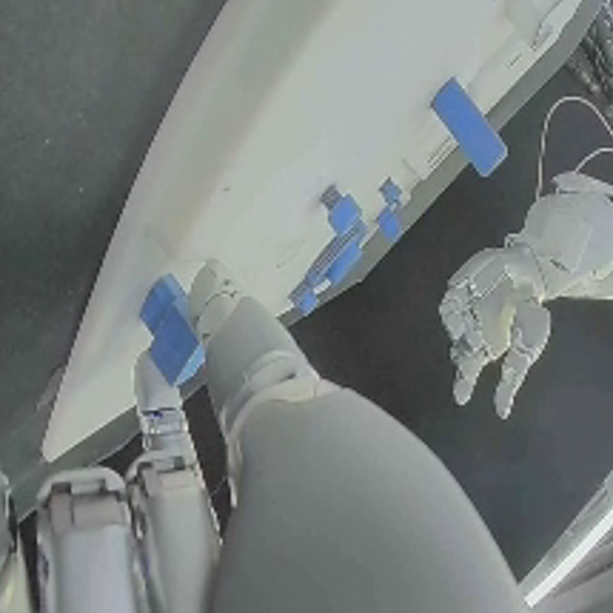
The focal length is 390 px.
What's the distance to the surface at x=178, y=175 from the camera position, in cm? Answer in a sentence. The surface at x=178, y=175 is at a depth of 9.4 centimetres.
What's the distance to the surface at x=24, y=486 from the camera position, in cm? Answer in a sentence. The surface at x=24, y=486 is at a depth of 15.9 centimetres.
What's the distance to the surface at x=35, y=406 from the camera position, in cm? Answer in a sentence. The surface at x=35, y=406 is at a depth of 12.5 centimetres.
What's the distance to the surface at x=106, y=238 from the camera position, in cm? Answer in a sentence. The surface at x=106, y=238 is at a depth of 10.4 centimetres.
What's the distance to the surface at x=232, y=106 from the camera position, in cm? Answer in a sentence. The surface at x=232, y=106 is at a depth of 8.6 centimetres.
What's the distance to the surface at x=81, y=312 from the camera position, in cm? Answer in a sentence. The surface at x=81, y=312 is at a depth of 11.5 centimetres.
